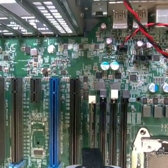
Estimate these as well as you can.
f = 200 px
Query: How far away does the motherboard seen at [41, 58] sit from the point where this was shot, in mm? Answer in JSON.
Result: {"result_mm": 205}
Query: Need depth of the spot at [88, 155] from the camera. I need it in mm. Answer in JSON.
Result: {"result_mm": 132}
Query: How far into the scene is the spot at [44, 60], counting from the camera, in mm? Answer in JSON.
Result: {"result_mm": 205}
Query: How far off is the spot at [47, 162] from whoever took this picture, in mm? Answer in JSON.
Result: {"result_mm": 209}
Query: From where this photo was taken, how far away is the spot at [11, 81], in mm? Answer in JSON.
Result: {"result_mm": 198}
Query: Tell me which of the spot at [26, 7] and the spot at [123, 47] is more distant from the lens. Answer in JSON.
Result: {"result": "spot at [123, 47]"}
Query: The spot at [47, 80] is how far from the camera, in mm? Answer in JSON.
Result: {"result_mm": 205}
